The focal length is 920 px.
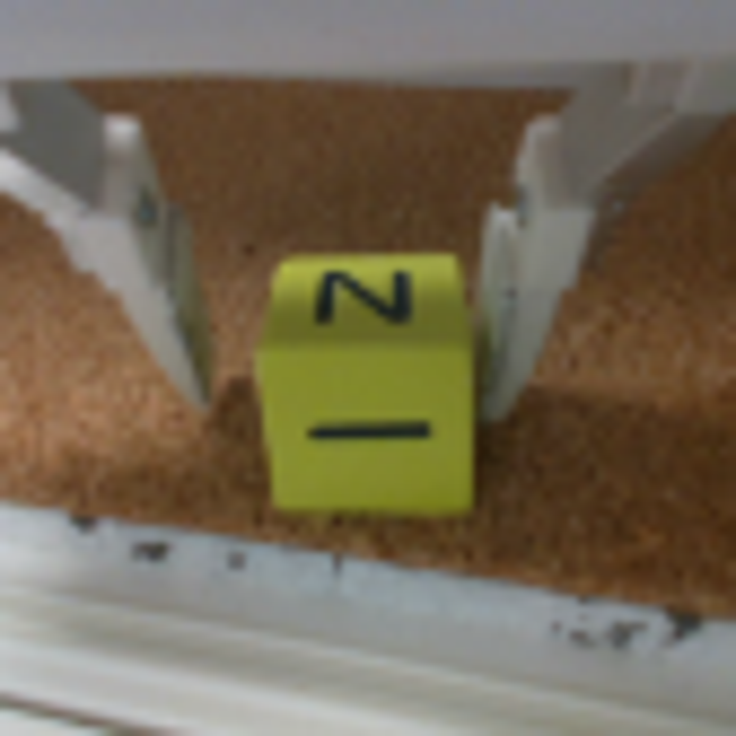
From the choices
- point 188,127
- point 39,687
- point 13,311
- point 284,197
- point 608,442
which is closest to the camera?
point 39,687

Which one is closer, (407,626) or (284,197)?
(407,626)

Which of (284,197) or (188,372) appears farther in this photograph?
(284,197)

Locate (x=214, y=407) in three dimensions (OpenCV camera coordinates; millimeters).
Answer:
(-34, 8, 191)

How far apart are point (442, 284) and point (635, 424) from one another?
5.0cm

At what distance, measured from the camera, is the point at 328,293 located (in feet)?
0.531

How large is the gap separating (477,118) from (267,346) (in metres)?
0.247

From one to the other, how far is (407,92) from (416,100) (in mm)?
15

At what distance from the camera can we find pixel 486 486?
0.167 m

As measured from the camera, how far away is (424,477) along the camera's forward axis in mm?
158

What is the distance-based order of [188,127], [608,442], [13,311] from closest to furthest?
[608,442]
[13,311]
[188,127]

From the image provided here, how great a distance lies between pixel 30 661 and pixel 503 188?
20.7cm

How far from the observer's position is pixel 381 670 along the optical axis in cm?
14.6

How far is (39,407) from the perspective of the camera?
0.193m

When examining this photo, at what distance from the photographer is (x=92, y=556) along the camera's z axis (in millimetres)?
169

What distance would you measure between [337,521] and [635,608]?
0.051 m

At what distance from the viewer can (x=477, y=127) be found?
1.172ft

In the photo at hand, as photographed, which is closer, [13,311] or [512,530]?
[512,530]

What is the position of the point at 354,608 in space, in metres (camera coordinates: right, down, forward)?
(-0.004, 0.041, 0.156)

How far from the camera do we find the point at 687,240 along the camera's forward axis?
255mm

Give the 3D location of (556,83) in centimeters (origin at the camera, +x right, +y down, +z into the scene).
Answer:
(7.9, -12.7, 41.0)

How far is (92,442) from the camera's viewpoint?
182 mm

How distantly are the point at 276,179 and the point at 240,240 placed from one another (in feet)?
0.172
